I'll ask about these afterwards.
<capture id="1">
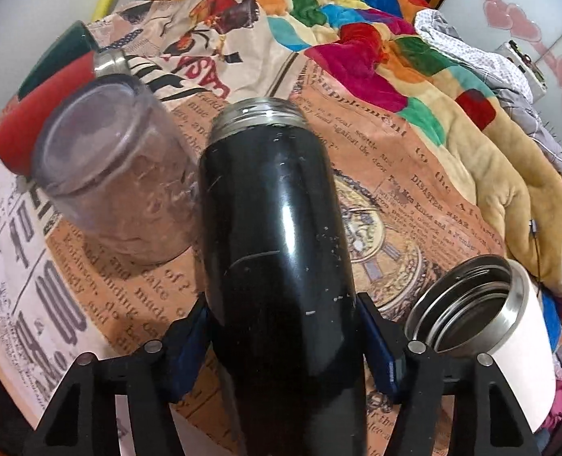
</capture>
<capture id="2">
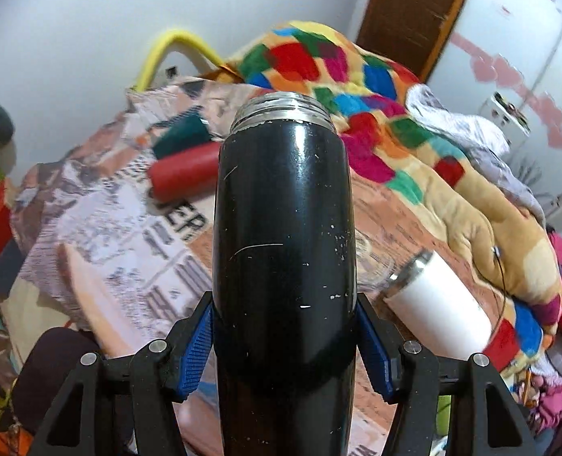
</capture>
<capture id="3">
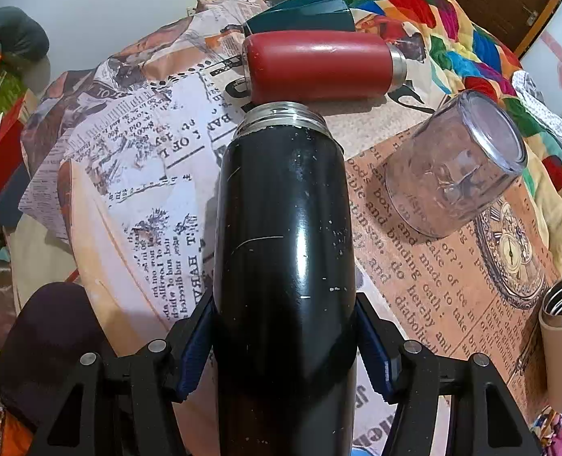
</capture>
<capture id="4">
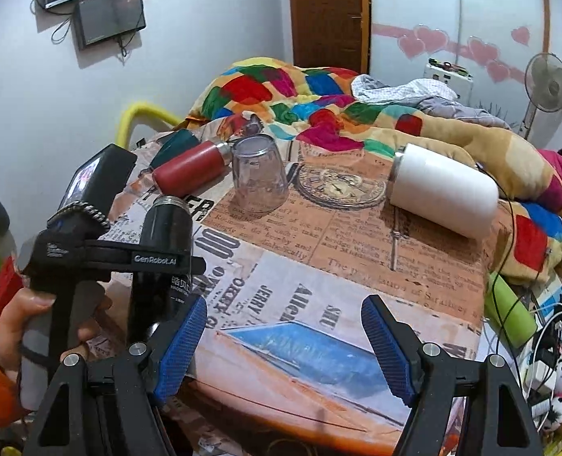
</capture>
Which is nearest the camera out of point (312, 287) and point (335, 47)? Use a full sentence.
For point (312, 287) versus point (335, 47), closer to the camera is point (312, 287).
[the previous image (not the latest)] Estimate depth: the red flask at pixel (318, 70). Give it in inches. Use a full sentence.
The depth at the red flask at pixel (318, 70) is 5.7 inches.
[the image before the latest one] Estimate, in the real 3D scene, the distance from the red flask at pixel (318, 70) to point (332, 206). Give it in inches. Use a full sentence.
The estimated distance from point (332, 206) to the red flask at pixel (318, 70) is 4.4 inches.
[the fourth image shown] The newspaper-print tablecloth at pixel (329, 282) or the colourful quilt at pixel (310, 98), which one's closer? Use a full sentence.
Checking the colourful quilt at pixel (310, 98) against the newspaper-print tablecloth at pixel (329, 282), the one with less depth is the newspaper-print tablecloth.
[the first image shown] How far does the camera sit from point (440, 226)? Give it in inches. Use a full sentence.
The distance from the camera to point (440, 226) comes out to 10.4 inches.
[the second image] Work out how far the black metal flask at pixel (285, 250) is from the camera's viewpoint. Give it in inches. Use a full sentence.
The depth at the black metal flask at pixel (285, 250) is 3.3 inches.
